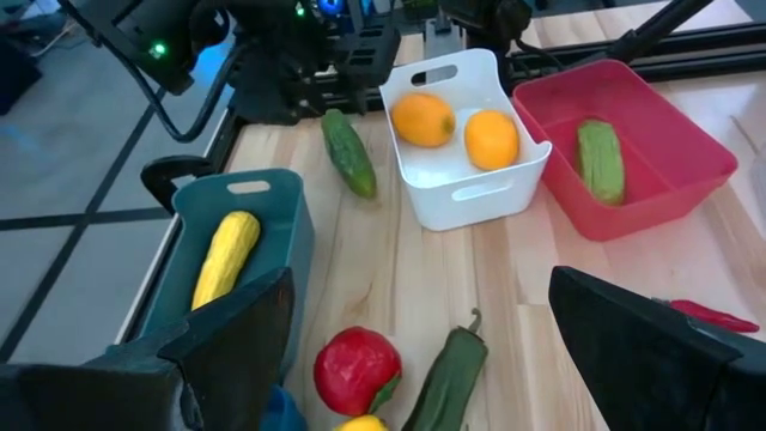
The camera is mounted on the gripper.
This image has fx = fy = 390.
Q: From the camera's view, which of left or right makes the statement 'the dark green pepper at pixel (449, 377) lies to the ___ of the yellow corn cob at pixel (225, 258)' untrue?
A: left
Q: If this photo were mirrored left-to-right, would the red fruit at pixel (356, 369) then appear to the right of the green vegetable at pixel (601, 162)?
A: yes
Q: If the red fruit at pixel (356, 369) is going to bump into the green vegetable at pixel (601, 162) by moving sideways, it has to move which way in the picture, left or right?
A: right
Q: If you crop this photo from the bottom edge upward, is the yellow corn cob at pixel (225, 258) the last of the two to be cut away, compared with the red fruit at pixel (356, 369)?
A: yes
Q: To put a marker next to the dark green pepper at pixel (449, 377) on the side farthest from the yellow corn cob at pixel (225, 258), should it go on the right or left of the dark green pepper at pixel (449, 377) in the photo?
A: right
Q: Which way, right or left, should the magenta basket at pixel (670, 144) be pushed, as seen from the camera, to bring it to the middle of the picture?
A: left
